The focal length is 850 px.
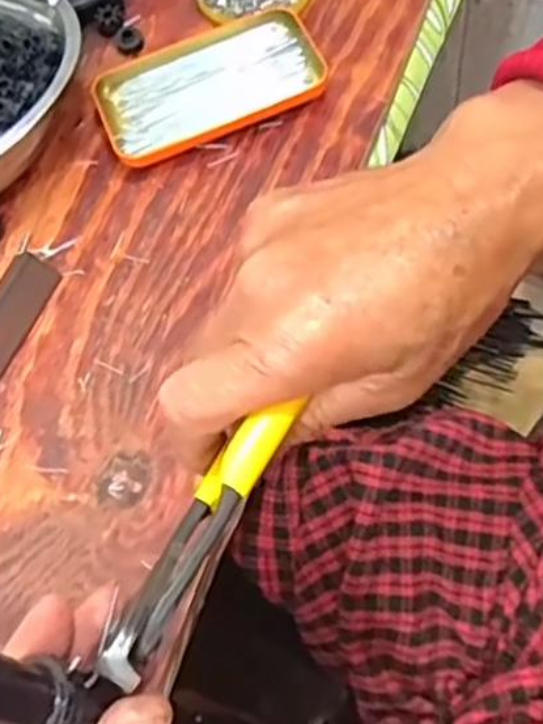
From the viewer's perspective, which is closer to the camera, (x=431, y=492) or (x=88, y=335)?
(x=88, y=335)

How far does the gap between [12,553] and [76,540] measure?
35 mm

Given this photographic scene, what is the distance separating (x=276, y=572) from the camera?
1.854 feet

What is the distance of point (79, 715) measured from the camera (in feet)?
0.769

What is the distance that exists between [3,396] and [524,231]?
0.326 metres

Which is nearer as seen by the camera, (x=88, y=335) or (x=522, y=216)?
(x=522, y=216)

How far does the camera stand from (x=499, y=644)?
0.534m

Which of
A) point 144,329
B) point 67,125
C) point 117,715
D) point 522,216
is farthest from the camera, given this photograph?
point 67,125

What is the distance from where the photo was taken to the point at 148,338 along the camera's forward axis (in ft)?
1.597

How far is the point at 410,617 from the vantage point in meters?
0.550

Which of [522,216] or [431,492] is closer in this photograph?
[522,216]

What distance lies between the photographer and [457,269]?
0.256 metres

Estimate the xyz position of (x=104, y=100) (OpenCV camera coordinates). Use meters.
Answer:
(-0.110, -0.172, 0.540)

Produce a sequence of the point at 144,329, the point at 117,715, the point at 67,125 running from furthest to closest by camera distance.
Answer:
the point at 67,125
the point at 144,329
the point at 117,715

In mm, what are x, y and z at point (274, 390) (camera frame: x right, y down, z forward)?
(1, 8, 252)

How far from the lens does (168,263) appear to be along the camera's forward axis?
50.6cm

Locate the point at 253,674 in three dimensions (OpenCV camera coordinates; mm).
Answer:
(-26, 409, 1174)

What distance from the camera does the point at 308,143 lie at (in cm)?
53.2

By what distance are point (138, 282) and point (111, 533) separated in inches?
5.76

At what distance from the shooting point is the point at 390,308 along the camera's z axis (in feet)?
0.822

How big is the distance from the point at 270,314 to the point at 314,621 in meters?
0.371

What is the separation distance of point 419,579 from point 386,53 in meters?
0.338

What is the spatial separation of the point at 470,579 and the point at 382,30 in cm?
35.9
